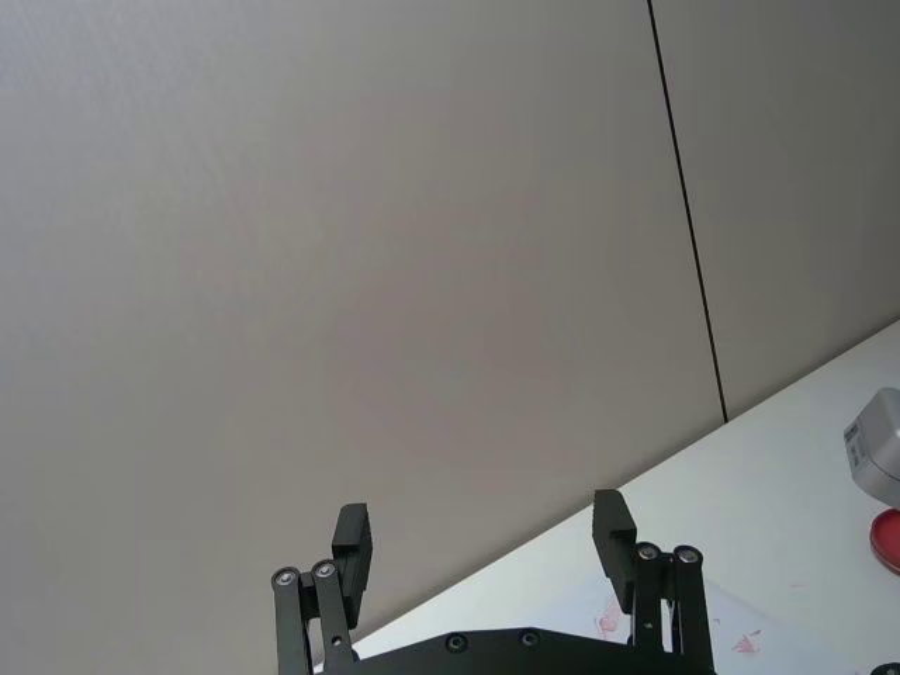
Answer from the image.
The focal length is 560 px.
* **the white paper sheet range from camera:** 13.7 inches.
